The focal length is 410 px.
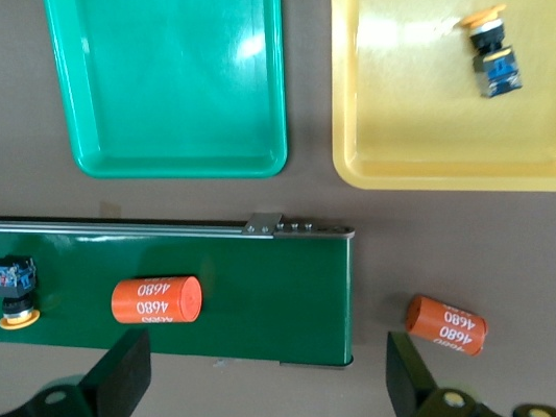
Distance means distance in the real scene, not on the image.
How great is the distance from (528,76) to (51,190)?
566mm

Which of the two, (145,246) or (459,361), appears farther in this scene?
(459,361)

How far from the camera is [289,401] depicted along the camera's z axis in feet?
1.84

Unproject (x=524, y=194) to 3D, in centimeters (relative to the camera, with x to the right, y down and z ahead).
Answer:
(26.3, -1.5, 41.5)

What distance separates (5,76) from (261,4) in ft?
1.06

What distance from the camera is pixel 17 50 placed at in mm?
475

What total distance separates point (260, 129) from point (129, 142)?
160 mm

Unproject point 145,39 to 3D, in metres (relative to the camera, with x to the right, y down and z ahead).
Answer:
(-0.145, -0.186, 0.441)

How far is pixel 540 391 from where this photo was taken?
48.5 centimetres

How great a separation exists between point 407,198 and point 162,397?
0.45 meters

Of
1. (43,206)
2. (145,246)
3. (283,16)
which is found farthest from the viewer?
(43,206)

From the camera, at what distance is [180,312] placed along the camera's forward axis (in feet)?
1.40

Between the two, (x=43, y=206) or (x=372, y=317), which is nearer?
(x=372, y=317)

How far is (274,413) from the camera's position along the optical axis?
57.1 cm

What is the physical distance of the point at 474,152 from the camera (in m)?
0.41

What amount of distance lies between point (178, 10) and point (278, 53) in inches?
4.70

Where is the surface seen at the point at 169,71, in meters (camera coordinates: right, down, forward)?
(-0.120, -0.152, 0.447)

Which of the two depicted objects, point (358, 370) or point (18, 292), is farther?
point (358, 370)

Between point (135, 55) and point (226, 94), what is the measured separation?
0.11m

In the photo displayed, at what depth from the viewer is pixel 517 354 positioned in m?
0.47

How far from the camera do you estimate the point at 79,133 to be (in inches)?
18.61

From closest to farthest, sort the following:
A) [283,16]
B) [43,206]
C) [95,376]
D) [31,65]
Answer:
[95,376] → [283,16] → [31,65] → [43,206]

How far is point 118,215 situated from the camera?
0.52 m
